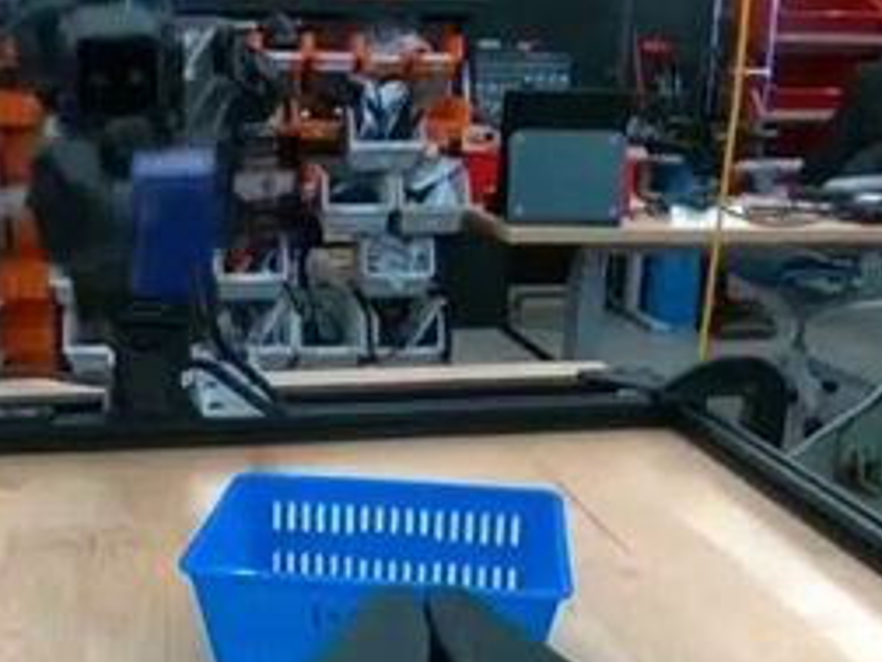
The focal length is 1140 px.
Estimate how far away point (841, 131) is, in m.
3.340
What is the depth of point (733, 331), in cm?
361.0
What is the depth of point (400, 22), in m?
2.202
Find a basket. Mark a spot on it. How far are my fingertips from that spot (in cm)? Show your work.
Where the fingertips would meet: at (416, 632), depth: about 10.9 cm
Basket: at (313, 537), depth: about 53.6 cm
Forward = object depth - fingertip depth = 53.6 - 10.9 = 42.7 cm
Right of the fingertips: about -0.7 cm
Down from the fingertips: about 2.8 cm
Straight-line distance = sqrt(forward^2 + right^2 + down^2) = sqrt(42.7^2 + (-0.7)^2 + 2.8^2) = 42.8 cm
